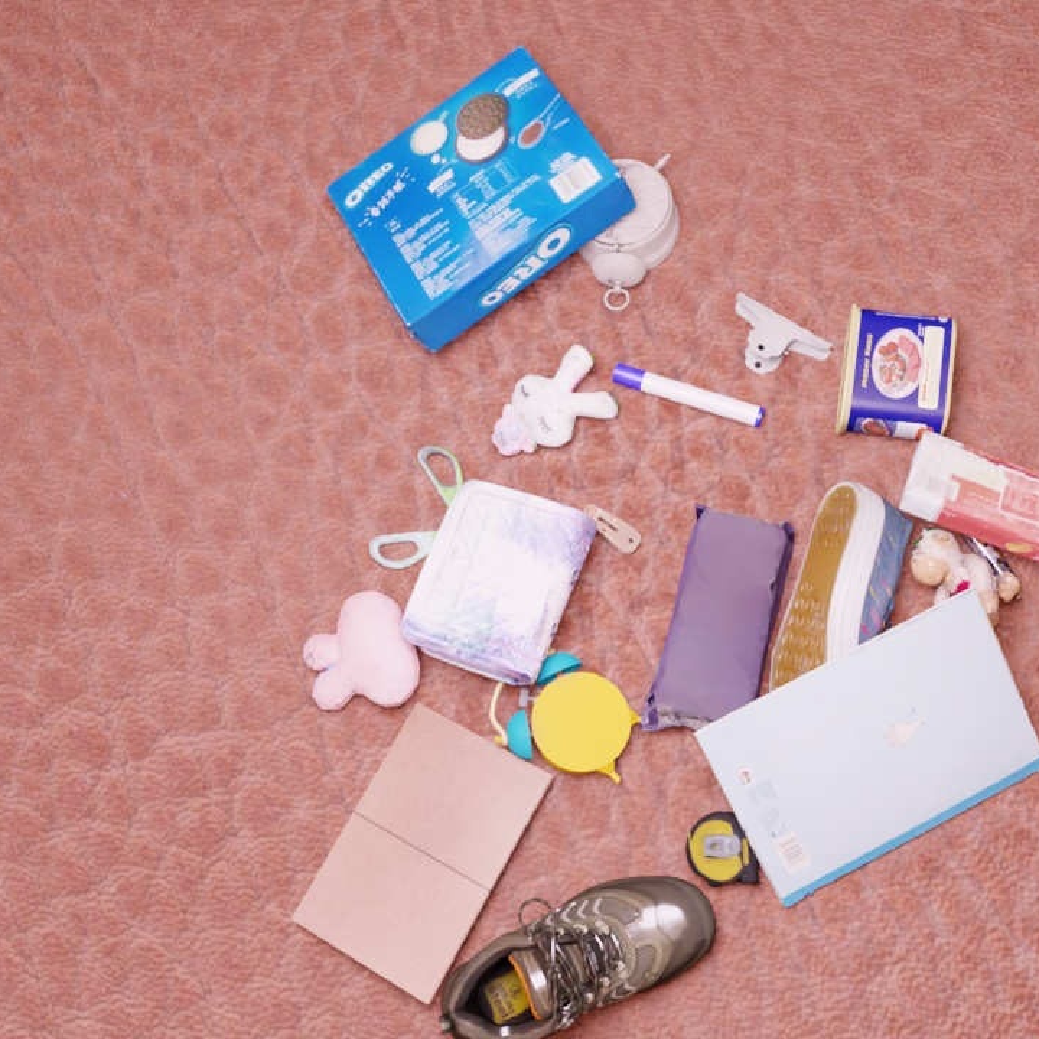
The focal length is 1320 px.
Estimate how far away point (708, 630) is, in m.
1.107
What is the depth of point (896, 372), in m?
1.154
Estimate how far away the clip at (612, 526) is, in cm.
118.4
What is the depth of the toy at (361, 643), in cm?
116.6
